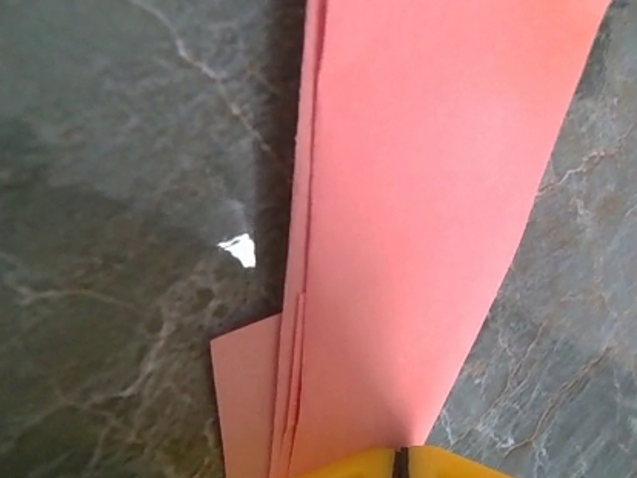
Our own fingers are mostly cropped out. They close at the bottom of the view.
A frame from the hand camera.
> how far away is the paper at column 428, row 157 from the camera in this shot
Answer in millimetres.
74
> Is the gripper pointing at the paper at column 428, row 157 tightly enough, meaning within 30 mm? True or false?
False
